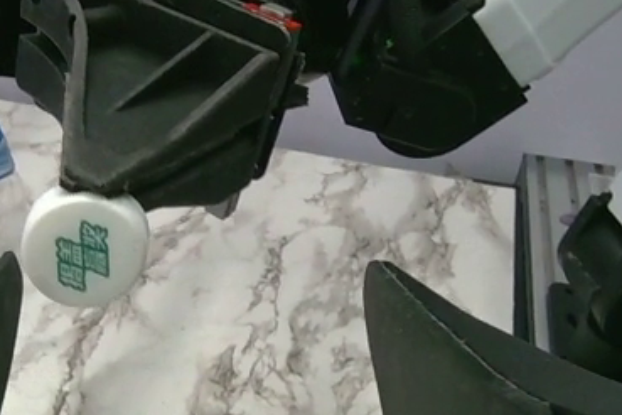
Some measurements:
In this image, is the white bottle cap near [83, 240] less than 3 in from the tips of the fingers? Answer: Yes
